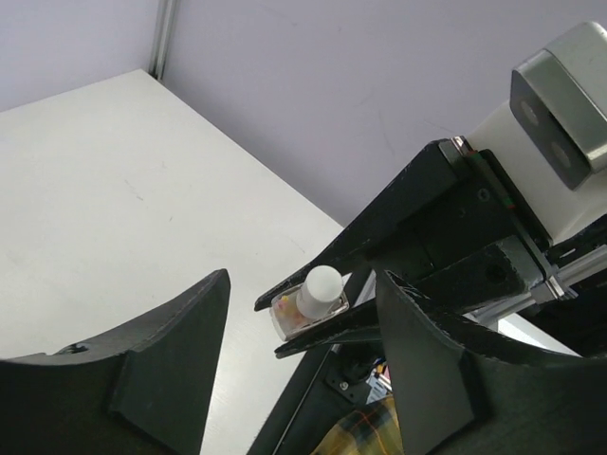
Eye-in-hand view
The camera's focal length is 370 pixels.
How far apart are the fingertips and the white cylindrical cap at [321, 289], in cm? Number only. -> 1.5
